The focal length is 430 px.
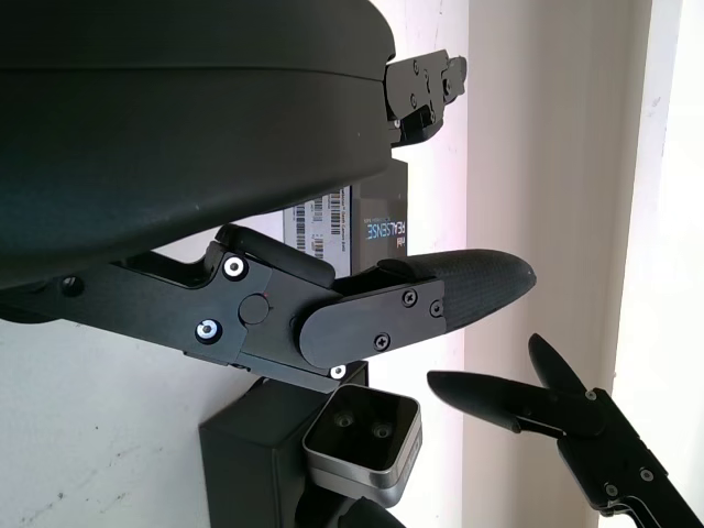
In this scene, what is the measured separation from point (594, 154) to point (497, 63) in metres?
0.096

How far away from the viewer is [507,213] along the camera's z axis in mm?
333

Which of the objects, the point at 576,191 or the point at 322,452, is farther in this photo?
the point at 576,191

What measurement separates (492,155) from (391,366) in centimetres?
18.9

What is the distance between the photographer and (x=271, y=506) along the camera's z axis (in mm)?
113

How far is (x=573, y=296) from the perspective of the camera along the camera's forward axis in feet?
1.050

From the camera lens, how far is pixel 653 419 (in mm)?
329

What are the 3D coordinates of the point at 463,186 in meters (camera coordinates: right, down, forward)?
(0.087, -0.057, 0.334)

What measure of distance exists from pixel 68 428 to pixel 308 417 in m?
0.058

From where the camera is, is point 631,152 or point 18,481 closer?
point 18,481

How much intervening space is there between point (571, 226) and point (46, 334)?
320mm

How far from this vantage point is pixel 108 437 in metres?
0.097

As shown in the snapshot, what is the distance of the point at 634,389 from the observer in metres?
0.315

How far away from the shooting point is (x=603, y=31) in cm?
28.4

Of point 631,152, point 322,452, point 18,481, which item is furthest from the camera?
point 631,152

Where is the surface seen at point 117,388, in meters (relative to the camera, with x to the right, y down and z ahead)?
(-0.053, 0.029, 0.097)

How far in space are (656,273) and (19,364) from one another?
0.345 m

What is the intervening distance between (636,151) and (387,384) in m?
0.224

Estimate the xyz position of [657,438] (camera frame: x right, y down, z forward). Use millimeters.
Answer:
(240, 140, 335)

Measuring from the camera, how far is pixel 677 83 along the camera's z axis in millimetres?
266

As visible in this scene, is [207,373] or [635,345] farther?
[635,345]

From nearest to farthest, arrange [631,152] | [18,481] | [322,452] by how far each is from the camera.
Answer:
1. [18,481]
2. [322,452]
3. [631,152]

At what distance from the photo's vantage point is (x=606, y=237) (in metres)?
0.301
